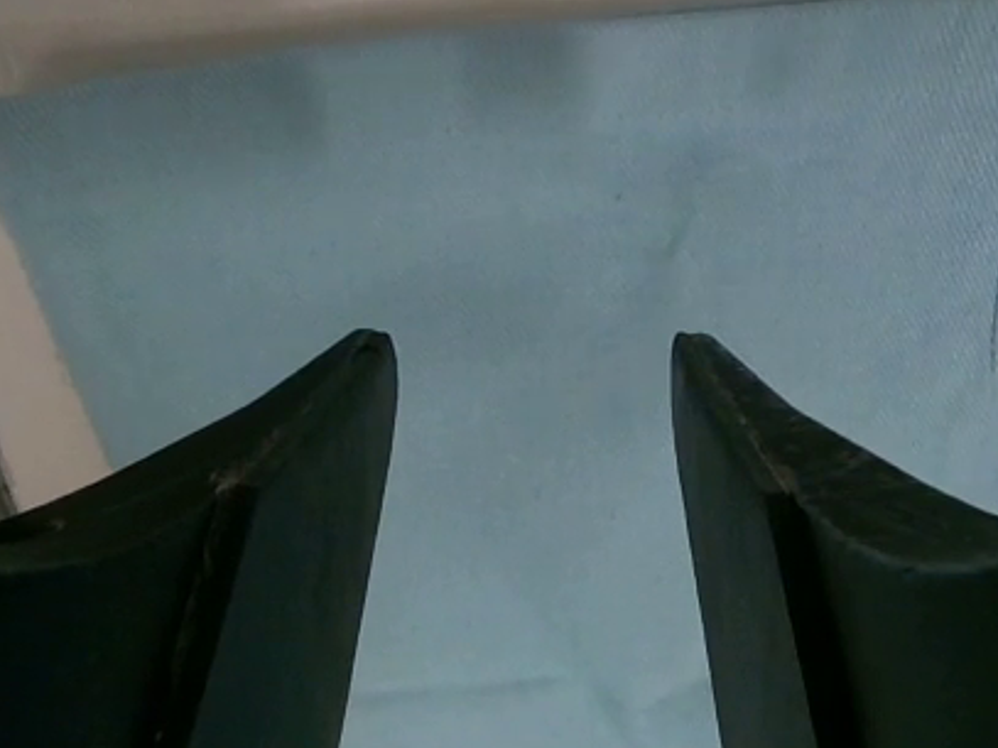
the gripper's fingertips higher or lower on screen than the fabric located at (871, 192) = lower
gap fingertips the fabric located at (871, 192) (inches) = 3.3
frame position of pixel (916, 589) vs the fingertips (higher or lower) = lower
